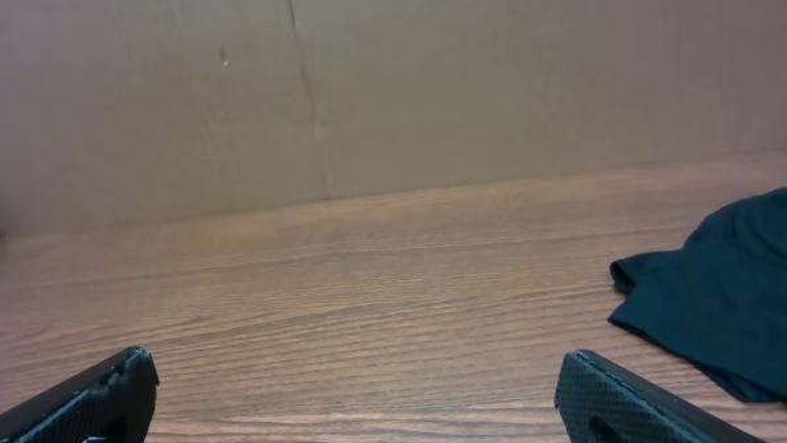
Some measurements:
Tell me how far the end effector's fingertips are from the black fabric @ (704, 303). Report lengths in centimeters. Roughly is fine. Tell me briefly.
Distance from the claw tips to the black fabric @ (704, 303) is estimated at 36 centimetres.
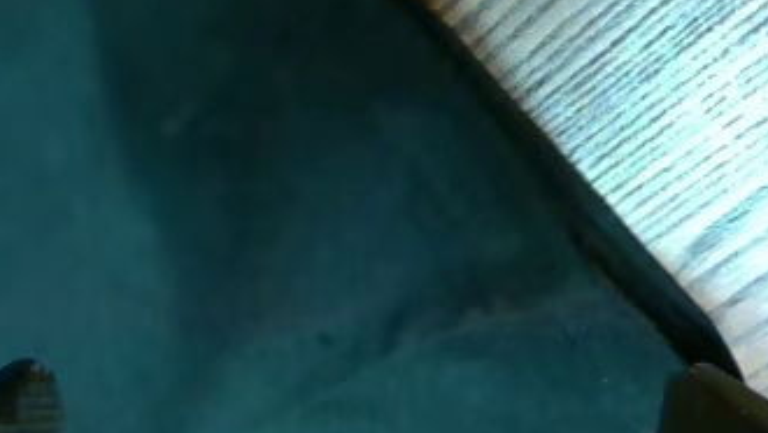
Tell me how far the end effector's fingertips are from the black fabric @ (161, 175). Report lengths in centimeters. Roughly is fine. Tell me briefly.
Distance from the claw tips to the black fabric @ (161, 175) is estimated at 8 centimetres.
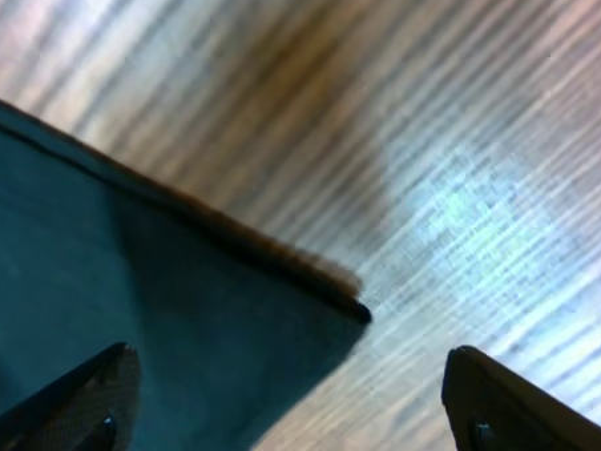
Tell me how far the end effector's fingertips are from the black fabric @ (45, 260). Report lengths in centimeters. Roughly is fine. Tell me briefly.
Distance from the claw tips to the black fabric @ (45, 260) is estimated at 8 centimetres.
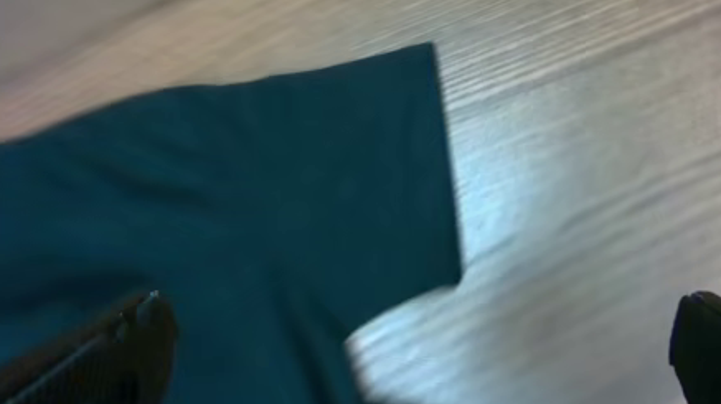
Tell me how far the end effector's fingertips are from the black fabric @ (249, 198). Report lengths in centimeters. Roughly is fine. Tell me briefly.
Distance from the claw tips to the black fabric @ (249, 198) is estimated at 29 centimetres.
